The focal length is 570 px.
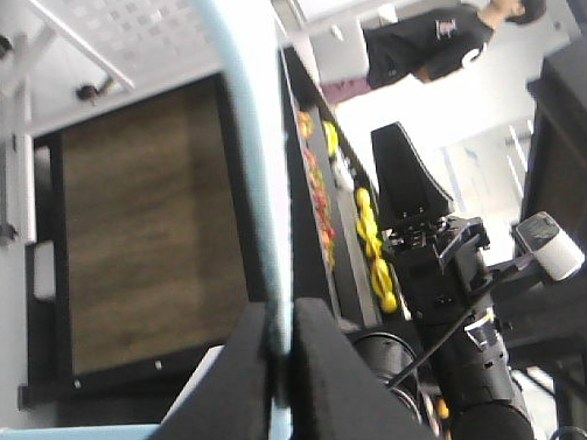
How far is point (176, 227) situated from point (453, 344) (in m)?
0.976

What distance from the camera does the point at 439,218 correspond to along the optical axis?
41.1 centimetres

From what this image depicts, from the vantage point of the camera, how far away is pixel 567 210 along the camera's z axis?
110.1 cm

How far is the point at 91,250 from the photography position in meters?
1.388

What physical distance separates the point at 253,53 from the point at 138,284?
1.296 meters

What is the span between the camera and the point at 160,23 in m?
1.108

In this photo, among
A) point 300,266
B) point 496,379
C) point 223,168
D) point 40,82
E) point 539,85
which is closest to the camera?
point 496,379

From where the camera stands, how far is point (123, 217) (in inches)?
54.25

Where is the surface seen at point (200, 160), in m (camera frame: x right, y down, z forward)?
(-0.219, -0.139, 1.338)

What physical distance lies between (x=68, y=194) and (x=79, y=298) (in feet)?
0.906

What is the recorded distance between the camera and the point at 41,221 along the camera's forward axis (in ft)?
4.827

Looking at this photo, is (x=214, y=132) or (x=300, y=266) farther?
(x=214, y=132)

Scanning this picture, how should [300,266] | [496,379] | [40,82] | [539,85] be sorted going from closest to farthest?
[496,379] → [539,85] → [300,266] → [40,82]

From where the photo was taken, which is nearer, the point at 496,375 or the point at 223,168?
the point at 496,375

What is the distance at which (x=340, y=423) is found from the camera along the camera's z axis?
0.075m

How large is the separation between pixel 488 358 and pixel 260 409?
1.229ft

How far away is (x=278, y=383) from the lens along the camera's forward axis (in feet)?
0.324

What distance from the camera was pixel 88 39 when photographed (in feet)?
3.673

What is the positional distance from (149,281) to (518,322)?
771 millimetres

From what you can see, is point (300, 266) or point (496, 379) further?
point (300, 266)

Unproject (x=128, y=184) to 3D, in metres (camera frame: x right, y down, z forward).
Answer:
(-0.402, -0.085, 1.396)

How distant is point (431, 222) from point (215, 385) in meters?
0.344

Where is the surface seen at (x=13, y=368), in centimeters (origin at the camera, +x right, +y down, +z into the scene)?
(-60.6, 32.0, 125.6)
